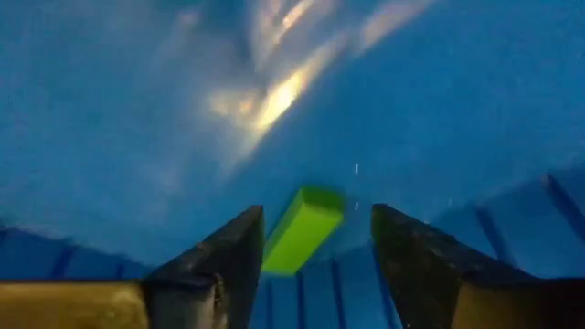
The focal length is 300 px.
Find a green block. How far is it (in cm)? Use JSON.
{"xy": [302, 228], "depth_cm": 17.0}
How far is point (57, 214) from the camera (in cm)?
17.7
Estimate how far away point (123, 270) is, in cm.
20.5
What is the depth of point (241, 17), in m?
0.10
